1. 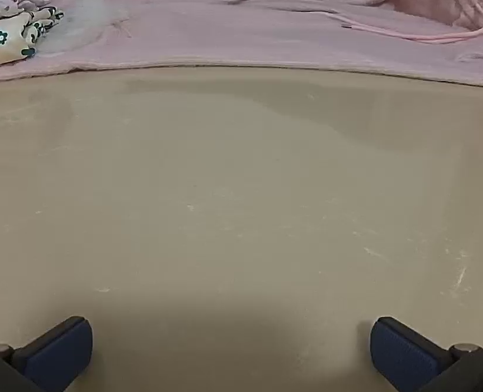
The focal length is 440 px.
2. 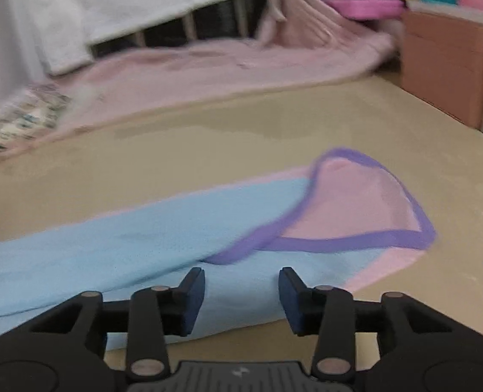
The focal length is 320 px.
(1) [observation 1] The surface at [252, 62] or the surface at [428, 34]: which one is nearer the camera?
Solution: surface at [252, 62]
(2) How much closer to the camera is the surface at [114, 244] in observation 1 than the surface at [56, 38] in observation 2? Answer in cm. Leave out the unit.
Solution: 37.5
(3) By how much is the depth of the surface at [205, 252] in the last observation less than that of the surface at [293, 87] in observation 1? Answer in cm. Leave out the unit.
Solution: 18.6
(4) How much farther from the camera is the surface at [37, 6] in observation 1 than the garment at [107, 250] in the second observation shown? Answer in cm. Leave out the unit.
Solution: 23.6
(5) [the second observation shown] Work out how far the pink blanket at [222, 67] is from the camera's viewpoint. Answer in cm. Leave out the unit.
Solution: 59.5
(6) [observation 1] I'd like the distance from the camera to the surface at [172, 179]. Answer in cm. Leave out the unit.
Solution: 24.2
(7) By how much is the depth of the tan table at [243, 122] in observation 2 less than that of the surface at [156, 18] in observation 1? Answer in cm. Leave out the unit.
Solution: 9.4
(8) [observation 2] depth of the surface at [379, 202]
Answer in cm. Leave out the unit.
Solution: 22.0
